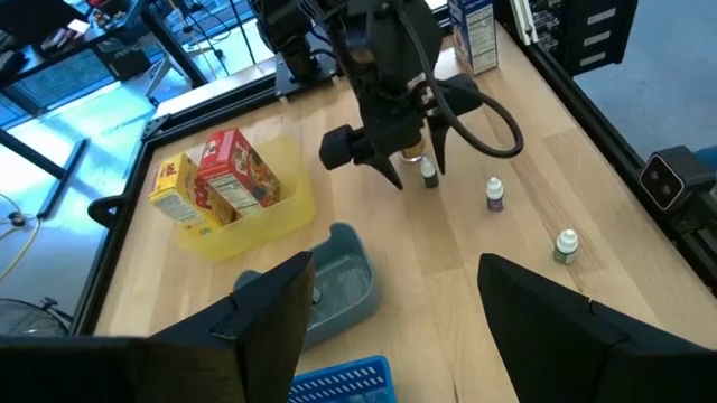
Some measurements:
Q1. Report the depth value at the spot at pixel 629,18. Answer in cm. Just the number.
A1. 64.1

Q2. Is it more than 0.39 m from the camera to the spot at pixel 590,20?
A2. Yes.

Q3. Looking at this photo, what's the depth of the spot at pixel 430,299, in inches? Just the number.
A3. 15.1

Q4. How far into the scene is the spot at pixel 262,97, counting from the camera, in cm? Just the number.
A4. 70.1

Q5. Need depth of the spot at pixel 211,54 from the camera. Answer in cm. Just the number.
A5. 265.1

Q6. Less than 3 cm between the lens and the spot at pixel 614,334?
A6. No.

